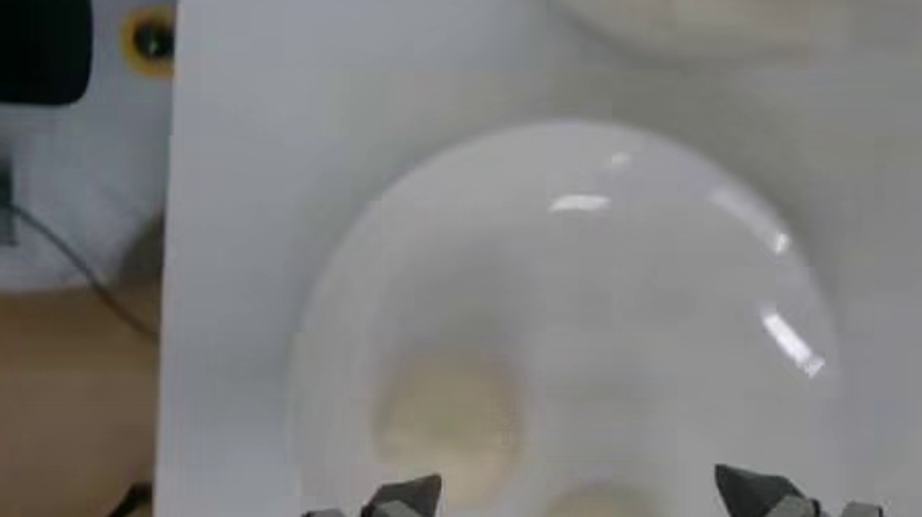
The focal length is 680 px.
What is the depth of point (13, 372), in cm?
98.5
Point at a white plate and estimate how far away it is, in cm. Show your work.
Pixel: (567, 269)
Edges: (301, 336), (831, 329)
Size in pixels = sqrt((831 - 301)**2 + (336 - 329)**2) = 530 px
True size ~ 30.6 cm
Distance = focal length * true size / size in pixels = 680 * 30.6 / 530 = 39.3 cm
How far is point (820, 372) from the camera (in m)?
0.412
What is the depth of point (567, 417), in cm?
39.4
